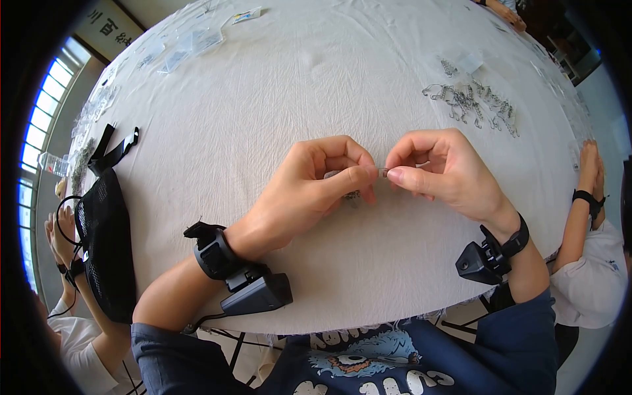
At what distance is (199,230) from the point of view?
143mm

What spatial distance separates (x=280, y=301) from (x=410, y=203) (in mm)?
159

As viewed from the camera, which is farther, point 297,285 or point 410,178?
point 297,285

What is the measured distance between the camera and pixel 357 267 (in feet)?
0.632

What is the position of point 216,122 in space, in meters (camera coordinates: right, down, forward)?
(-0.148, -0.109, 0.220)

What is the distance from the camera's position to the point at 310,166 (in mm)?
154

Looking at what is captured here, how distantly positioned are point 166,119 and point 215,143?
13.5 centimetres

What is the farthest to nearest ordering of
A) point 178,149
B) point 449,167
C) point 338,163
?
point 178,149, point 338,163, point 449,167

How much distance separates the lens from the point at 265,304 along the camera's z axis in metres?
0.147

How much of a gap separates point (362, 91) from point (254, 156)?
0.503 ft

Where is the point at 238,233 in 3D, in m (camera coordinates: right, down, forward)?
(-0.068, 0.021, 0.141)

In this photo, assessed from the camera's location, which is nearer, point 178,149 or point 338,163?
point 338,163

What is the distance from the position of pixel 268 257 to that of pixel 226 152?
13.1cm

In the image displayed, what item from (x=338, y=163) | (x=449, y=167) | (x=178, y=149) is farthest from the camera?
(x=178, y=149)

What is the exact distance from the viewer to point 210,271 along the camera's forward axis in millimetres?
138

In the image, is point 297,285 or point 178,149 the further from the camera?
point 178,149

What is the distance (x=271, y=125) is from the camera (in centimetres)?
21.7

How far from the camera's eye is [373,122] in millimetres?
216

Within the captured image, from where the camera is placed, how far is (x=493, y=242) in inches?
5.75

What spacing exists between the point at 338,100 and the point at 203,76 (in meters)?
0.235

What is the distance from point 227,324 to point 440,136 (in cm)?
28.2

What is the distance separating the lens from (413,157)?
6.89 inches

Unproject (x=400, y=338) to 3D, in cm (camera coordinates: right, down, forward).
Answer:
(11.7, 21.8, 26.4)
